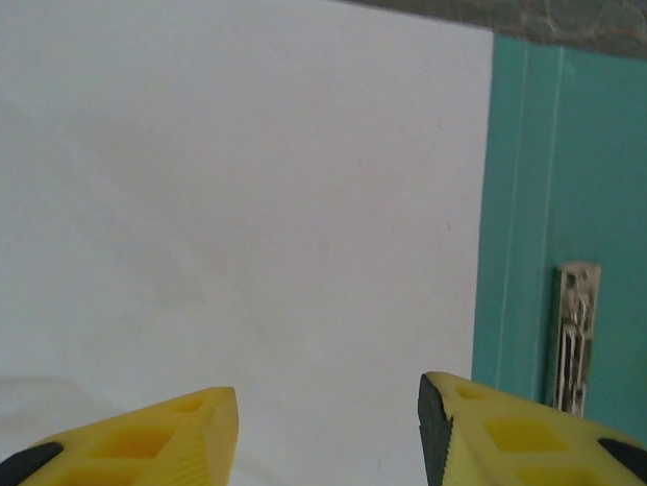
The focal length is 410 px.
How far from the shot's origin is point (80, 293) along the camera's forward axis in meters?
0.15

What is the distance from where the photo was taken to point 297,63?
0.523 feet

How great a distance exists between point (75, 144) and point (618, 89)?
0.812ft

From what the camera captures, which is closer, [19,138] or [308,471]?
[19,138]

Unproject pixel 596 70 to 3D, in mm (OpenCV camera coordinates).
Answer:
(134, -85, 200)

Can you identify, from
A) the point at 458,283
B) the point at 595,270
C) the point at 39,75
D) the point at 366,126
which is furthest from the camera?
the point at 595,270

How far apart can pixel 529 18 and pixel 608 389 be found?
20.0cm

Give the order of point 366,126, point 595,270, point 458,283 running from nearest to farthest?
1. point 366,126
2. point 458,283
3. point 595,270

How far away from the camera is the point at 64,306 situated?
14.6 cm

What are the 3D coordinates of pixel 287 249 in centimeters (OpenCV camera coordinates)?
(-1.5, 0.3, 16.6)

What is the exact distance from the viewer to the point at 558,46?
0.19 meters

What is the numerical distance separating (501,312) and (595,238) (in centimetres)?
6.7

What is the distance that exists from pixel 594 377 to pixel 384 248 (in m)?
0.15

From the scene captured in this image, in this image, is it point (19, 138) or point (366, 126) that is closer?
point (19, 138)

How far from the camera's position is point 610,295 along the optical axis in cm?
21.9

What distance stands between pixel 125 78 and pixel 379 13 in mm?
102

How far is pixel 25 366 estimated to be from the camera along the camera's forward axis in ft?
0.47

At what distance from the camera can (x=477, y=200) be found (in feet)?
0.62

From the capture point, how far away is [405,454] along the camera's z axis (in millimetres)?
193

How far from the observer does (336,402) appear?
180 mm

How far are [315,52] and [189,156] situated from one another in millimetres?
64

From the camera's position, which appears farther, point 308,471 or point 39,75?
point 308,471

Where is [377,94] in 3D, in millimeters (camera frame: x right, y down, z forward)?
(22, -62, 170)
